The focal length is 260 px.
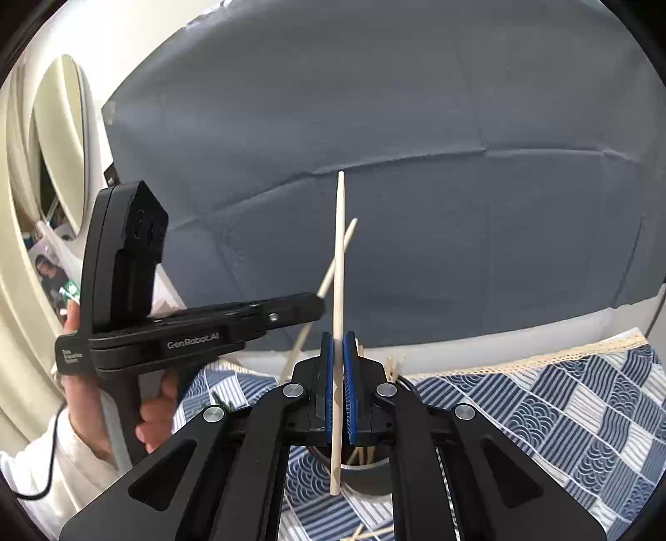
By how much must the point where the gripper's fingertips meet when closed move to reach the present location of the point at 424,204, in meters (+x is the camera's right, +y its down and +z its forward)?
(0.111, -0.123, 0.155)

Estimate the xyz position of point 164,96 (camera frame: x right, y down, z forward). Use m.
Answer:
(-0.251, -0.272, 0.249)

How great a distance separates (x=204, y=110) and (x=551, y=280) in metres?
0.569

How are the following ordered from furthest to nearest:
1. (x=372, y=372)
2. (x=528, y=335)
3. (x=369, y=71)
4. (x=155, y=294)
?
(x=155, y=294), (x=528, y=335), (x=369, y=71), (x=372, y=372)

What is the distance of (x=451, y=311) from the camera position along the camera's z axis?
36.6 cm

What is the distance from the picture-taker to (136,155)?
312 millimetres

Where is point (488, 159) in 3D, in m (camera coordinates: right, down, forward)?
(0.181, -0.136, 0.232)

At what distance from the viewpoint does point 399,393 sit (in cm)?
7.7

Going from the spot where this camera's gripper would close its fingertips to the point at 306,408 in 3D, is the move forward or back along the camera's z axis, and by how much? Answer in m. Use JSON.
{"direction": "back", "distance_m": 0.055}

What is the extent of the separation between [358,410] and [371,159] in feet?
0.865

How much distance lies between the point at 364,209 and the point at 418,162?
0.288ft

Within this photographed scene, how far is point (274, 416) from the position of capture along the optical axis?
0.217ft

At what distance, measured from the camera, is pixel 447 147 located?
0.781ft

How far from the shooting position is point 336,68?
211mm

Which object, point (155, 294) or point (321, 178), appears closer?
point (321, 178)

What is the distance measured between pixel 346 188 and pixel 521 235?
24.4cm

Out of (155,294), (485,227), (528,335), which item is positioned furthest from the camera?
(155,294)

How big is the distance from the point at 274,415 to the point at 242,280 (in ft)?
1.231

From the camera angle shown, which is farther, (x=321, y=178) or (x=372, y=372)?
(x=321, y=178)

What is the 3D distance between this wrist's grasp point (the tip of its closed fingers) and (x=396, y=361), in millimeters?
344

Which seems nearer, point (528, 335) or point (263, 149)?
point (263, 149)

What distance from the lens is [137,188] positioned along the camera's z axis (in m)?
0.100

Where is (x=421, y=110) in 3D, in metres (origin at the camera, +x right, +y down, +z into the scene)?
(0.098, -0.181, 0.222)

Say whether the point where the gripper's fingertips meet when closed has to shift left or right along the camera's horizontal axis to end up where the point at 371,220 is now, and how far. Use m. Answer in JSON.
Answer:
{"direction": "right", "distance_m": 0.049}

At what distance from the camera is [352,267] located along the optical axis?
357mm

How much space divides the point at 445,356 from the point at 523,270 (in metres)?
0.201

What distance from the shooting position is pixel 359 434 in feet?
0.218
